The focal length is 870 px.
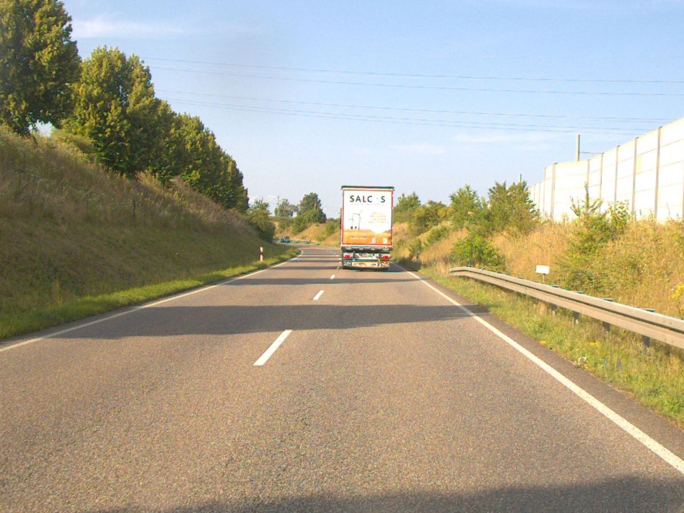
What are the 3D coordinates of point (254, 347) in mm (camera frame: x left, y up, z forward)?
(1224, -1208, 12289)

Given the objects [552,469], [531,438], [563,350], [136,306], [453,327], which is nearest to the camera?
[552,469]

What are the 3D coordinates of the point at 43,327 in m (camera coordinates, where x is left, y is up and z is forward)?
(4.89, -1.12, 14.62)

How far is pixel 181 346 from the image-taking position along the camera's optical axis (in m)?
12.5

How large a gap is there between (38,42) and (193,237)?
16806 mm

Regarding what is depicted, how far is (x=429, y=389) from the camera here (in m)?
8.98

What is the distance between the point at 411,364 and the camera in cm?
1067

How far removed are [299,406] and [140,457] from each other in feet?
7.24

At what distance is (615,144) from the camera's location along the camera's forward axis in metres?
54.5

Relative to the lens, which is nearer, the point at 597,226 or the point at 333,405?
the point at 333,405

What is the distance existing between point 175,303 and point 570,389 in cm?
1305

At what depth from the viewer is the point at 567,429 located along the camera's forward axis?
711 cm

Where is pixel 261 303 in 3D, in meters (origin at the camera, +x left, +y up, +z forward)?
(1.90, -1.05, 20.69)

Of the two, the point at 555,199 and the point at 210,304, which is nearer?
the point at 210,304

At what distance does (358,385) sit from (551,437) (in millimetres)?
2800

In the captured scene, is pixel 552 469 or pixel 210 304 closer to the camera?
pixel 552 469

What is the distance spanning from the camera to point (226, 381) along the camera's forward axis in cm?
945

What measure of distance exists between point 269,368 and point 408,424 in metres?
3.44

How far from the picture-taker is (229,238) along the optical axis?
6928 cm

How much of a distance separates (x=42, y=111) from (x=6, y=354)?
31832mm

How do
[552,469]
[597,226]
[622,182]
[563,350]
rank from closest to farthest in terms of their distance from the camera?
[552,469] < [563,350] < [597,226] < [622,182]

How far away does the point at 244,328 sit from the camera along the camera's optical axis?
14974 millimetres

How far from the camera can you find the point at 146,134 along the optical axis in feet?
177
